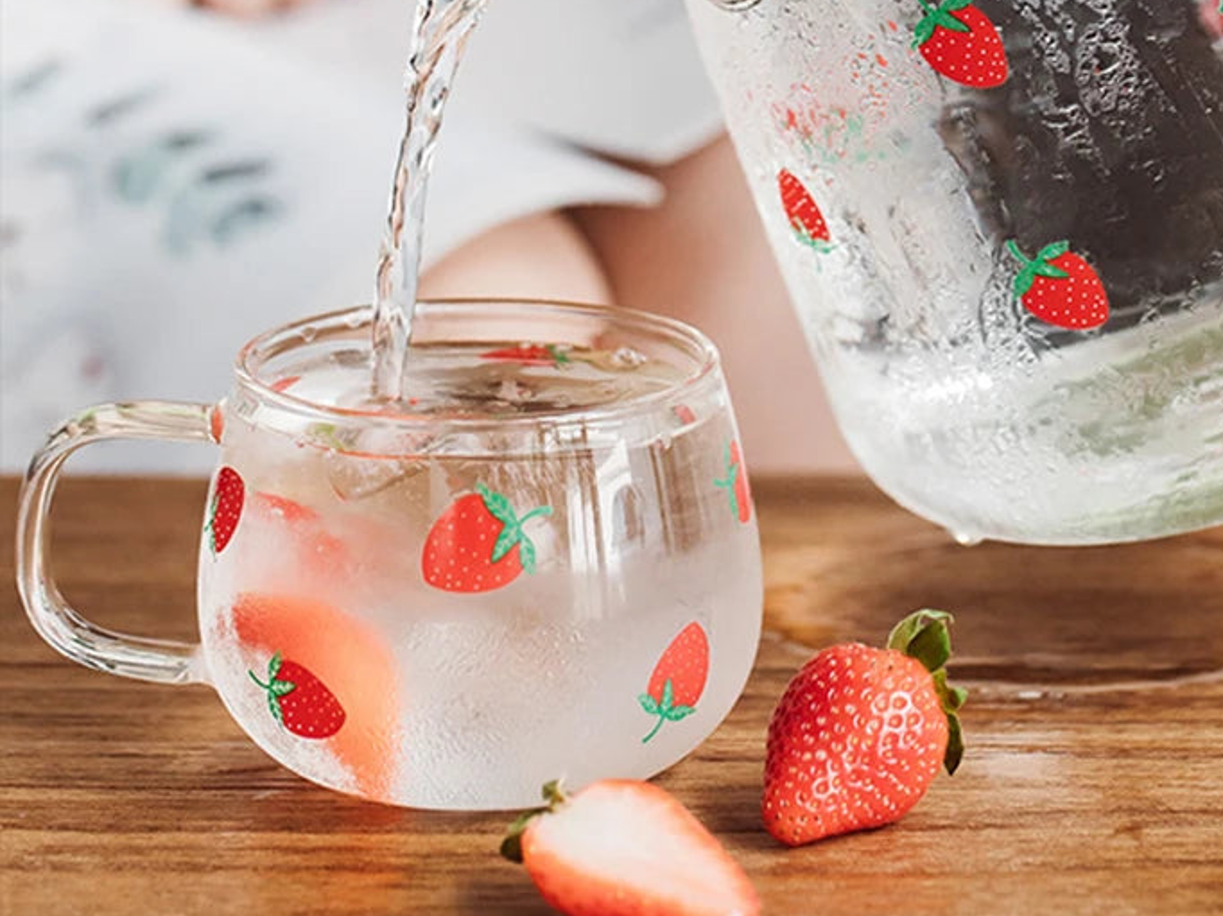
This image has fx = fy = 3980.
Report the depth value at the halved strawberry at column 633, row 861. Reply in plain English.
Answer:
Its depth is about 63 cm.
